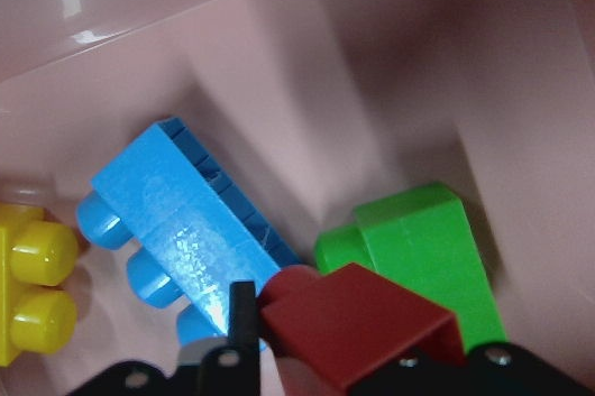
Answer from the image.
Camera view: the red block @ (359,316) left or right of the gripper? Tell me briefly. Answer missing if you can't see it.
Right, that's it.
